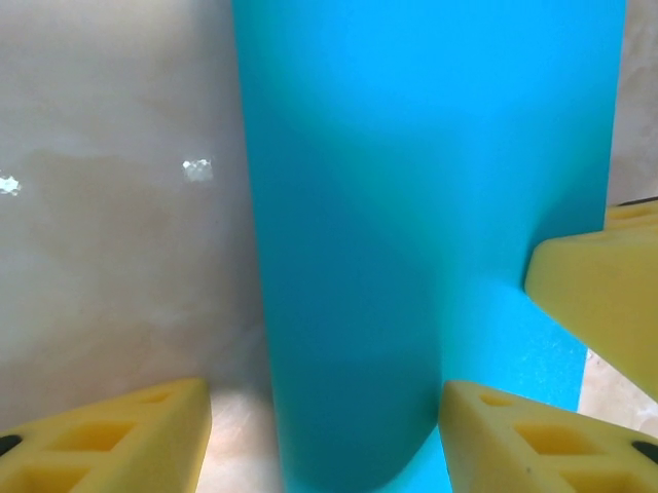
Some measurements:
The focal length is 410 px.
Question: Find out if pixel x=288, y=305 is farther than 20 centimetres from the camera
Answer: no

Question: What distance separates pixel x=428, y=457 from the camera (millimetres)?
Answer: 97 millimetres

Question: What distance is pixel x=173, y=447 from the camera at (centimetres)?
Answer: 7.3 centimetres

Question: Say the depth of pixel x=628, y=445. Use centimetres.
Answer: 6.2 centimetres

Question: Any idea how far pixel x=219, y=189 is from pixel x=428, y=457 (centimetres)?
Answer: 8.0 centimetres

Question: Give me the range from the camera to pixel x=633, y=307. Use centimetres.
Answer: 6.7 centimetres

